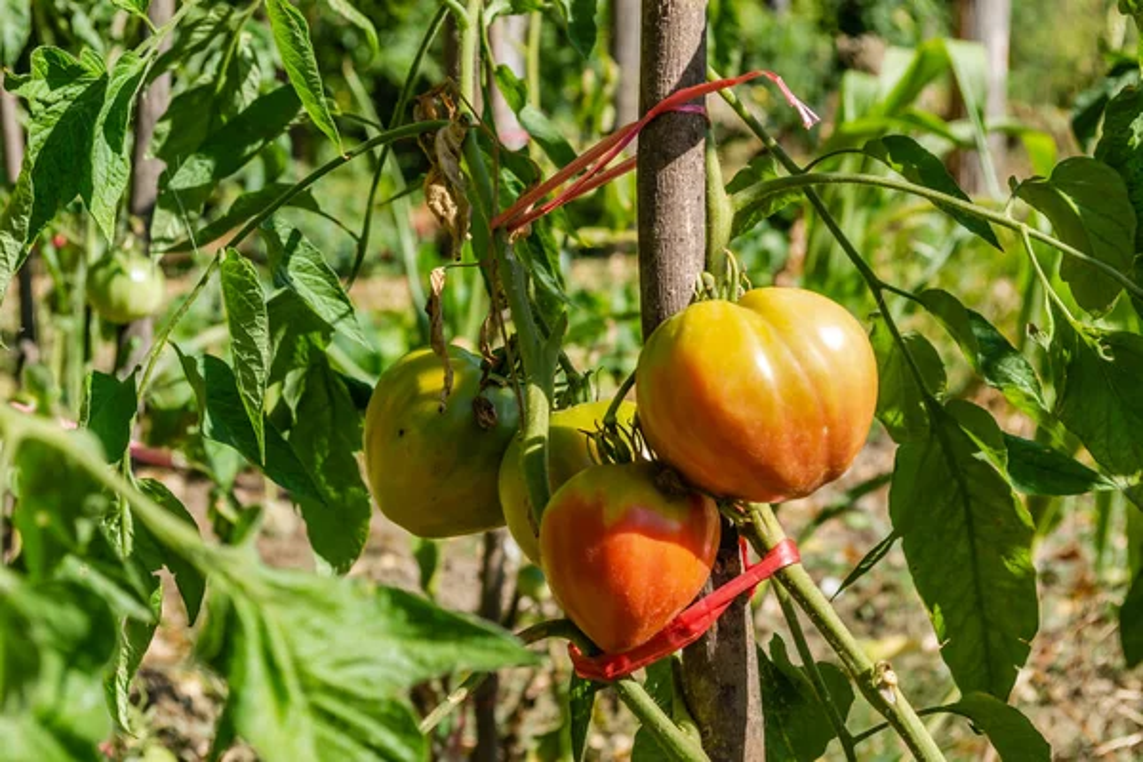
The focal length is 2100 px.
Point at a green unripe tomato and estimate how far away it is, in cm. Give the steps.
Location: (437, 444)
Endpoints: (429, 349), (441, 536)
Size in the image = √((441 - 429)² + (536 - 349)²) = 187 px
Physical size ≈ 7.9 cm
Distance from the camera = focal length · physical size / size in the image = 2100 · 7.9 / 187 = 88.7 cm
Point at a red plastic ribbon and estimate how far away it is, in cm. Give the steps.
Location: (618, 143)
Endpoints: (492, 220), (778, 79)
Size in the image = √((778 - 492)² + (220 - 79)²) = 319 px
Physical size ≈ 13.3 cm
Distance from the camera = focal length · physical size / size in the image = 2100 · 13.3 / 319 = 87.6 cm
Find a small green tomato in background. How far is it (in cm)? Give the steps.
Location: (126, 288)
Endpoints: (88, 288), (164, 288)
Size in the image = 164 - 88 = 76 px
Physical size ≈ 5.1 cm
Distance from the camera = focal length · physical size / size in the image = 2100 · 5.1 / 76 = 140.9 cm
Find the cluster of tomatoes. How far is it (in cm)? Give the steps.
Location: (631, 517)
Endpoints: (387, 513), (875, 391)
Size in the image = √((875 - 387)² + (513 - 391)²) = 503 px
Physical size ≈ 18.8 cm
Distance from the camera = focal length · physical size / size in the image = 2100 · 18.8 / 503 = 78.5 cm
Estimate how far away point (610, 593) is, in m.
0.782
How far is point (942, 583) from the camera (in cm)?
92.6
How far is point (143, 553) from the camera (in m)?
0.831
